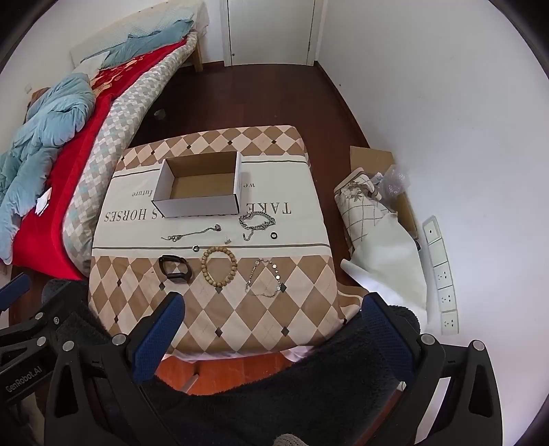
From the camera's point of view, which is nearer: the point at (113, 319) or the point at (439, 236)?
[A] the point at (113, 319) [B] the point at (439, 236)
[A]
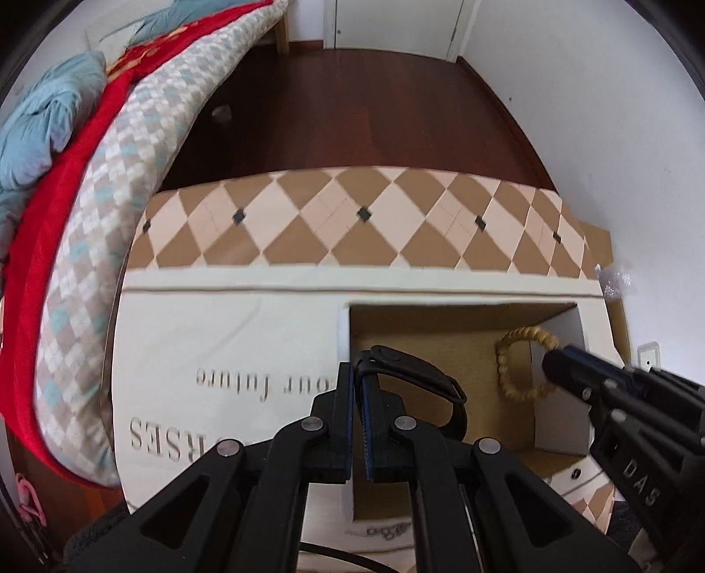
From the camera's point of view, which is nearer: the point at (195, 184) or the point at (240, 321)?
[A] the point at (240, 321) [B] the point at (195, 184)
[A]
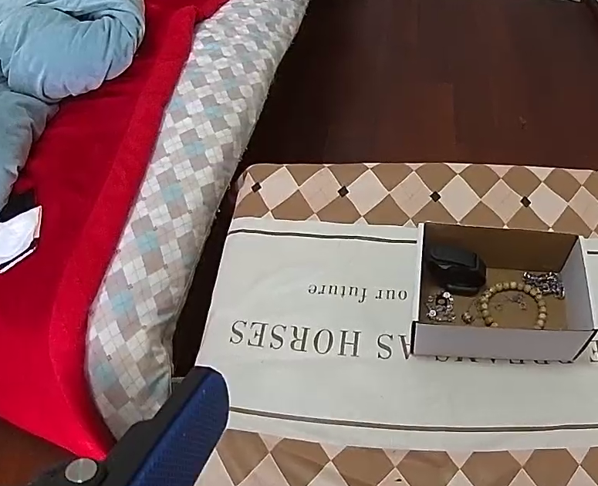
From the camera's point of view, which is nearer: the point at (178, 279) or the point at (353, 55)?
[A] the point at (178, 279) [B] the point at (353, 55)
[A]
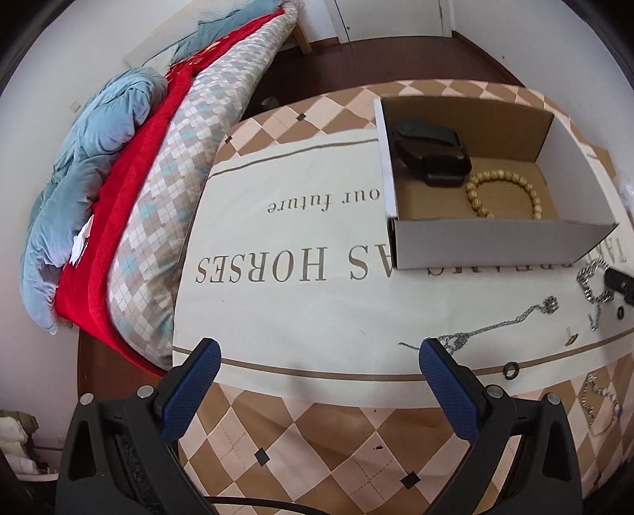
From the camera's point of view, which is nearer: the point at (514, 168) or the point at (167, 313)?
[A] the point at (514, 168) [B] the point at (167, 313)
[A]
